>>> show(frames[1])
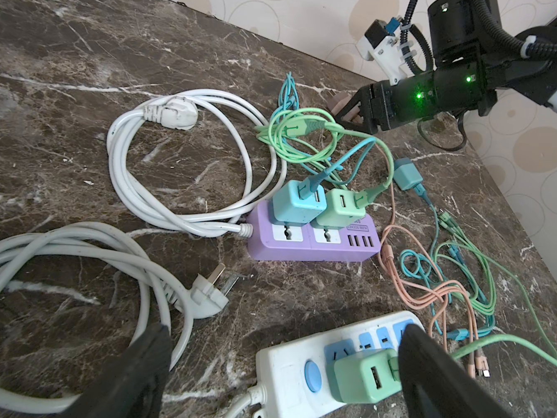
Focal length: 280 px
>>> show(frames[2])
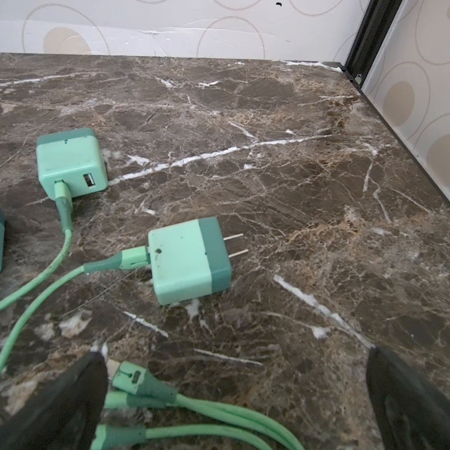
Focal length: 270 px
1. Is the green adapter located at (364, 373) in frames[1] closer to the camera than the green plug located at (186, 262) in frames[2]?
No.
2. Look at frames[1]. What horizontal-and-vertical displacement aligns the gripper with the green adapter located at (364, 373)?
Right: 6.0 cm / down: 11.5 cm.
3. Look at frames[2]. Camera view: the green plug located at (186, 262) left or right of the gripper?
Left.
